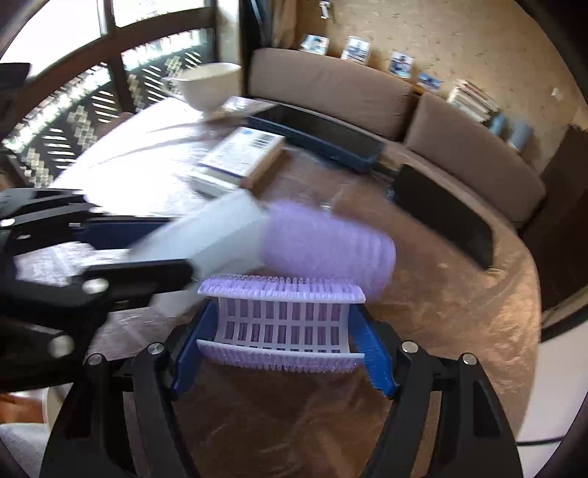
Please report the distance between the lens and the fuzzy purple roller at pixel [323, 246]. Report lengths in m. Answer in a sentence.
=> I'd estimate 0.123 m.
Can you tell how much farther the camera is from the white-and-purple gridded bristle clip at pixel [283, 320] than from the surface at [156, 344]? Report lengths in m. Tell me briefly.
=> Looks like 0.037 m.
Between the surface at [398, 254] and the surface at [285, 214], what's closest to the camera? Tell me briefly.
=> Going with the surface at [285, 214].
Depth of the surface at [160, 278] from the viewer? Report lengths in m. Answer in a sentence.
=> The camera is 0.085 m from the surface at [160, 278].
